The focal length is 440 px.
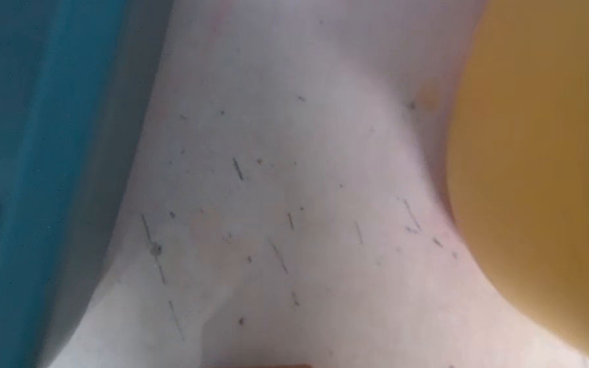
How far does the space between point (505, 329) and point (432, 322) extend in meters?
0.018

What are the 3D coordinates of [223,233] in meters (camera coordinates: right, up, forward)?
(-0.017, -0.011, 0.102)

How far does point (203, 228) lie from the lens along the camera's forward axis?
10.1cm

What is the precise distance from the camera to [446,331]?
0.109 metres

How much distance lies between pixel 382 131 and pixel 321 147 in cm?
1.5

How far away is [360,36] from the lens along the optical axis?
104 millimetres

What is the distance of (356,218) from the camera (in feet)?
0.347

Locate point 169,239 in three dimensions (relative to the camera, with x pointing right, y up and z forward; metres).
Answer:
(-0.030, -0.012, 0.100)

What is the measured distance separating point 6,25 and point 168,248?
0.192ft

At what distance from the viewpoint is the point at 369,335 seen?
0.107 metres

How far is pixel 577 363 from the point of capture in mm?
113

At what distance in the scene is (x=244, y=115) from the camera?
102mm

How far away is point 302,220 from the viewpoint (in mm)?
104

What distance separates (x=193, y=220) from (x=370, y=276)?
0.044 meters

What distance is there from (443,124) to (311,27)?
3.7cm

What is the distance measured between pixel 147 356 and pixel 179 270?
2.1 centimetres

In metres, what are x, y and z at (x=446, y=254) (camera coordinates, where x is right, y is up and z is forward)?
(0.035, -0.016, 0.109)

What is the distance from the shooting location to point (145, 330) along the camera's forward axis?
10.0 centimetres
